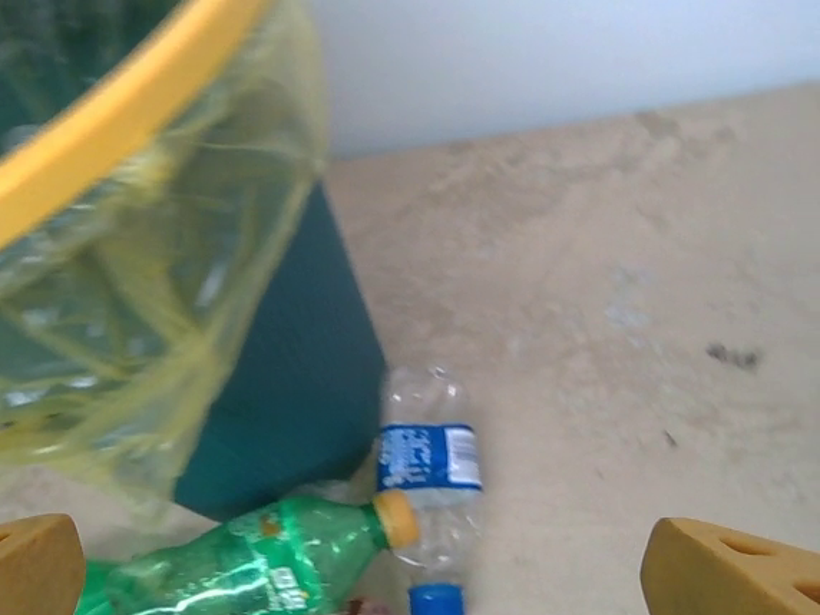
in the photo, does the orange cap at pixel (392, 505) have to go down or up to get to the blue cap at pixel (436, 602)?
down
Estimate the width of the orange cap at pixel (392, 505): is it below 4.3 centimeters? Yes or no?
Yes.
